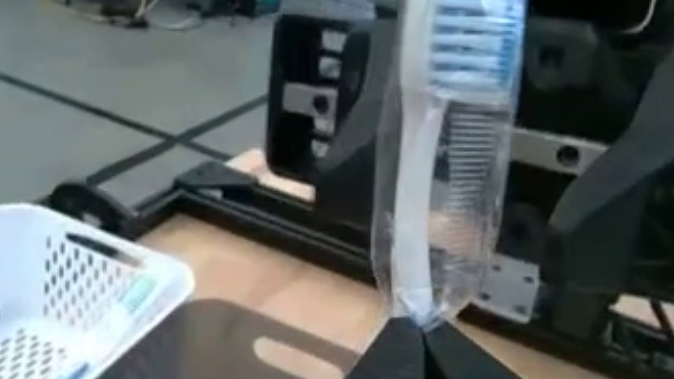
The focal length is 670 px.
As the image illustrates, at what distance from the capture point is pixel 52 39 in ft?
11.46

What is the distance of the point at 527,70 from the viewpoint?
7.52 inches

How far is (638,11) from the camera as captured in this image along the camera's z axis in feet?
0.61

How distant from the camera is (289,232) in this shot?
58.7 centimetres

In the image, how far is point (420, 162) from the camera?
10.6cm

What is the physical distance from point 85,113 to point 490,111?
289.5 cm

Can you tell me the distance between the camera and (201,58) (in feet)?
12.09

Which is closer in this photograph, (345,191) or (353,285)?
(345,191)

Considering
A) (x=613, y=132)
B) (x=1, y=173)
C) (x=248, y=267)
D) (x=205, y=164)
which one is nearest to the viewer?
(x=613, y=132)

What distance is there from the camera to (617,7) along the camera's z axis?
0.19m

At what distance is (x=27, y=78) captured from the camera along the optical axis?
298.8cm

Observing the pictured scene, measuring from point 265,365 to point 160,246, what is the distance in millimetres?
217

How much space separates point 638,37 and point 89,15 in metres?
4.23

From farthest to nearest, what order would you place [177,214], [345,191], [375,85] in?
[177,214], [375,85], [345,191]

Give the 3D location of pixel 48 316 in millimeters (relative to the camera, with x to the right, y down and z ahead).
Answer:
(-190, 84, 435)

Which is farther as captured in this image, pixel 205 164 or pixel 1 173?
pixel 1 173

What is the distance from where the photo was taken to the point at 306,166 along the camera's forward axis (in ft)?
0.77

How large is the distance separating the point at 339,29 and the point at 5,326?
1.087ft

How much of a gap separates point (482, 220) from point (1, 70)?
10.868 feet

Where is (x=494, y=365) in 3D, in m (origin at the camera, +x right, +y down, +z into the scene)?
(0.021, 0.023, 0.085)

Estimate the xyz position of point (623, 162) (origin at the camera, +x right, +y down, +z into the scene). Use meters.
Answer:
(0.060, -0.006, 0.138)

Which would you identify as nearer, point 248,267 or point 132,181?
point 248,267

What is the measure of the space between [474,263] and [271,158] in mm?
137
